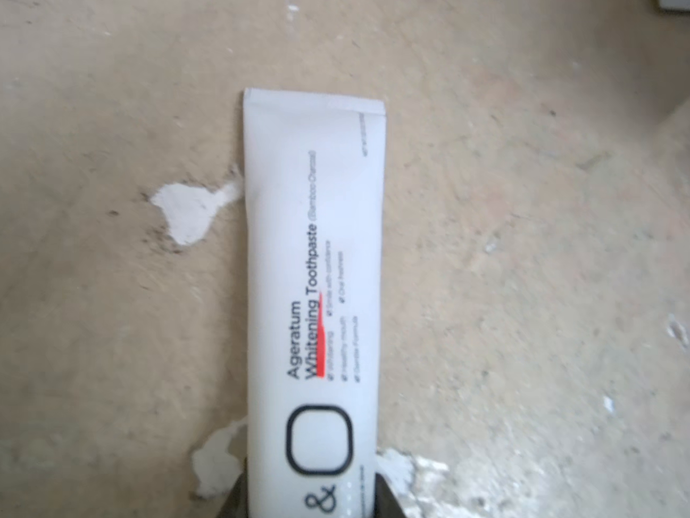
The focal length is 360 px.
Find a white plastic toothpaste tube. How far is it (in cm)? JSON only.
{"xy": [312, 138], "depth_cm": 10.8}
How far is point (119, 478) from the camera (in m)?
0.10
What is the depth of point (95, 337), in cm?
10.4
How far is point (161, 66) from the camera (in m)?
0.13
